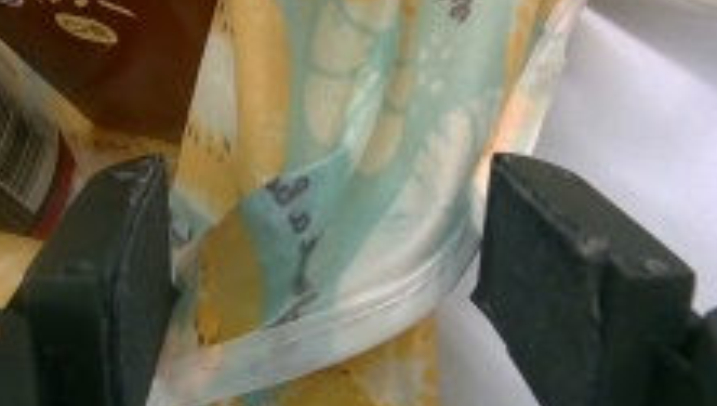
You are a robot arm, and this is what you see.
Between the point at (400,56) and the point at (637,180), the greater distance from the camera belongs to the point at (637,180).
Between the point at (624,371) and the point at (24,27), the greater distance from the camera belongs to the point at (24,27).
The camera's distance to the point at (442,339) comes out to 0.14 meters.
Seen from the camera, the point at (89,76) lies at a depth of 0.14 meters.
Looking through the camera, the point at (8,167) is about 0.14 meters away.
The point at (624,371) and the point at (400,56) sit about 0.05 meters from each other.
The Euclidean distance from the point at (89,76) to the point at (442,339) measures 0.09 meters.
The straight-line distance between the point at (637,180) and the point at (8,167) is 0.13 meters.
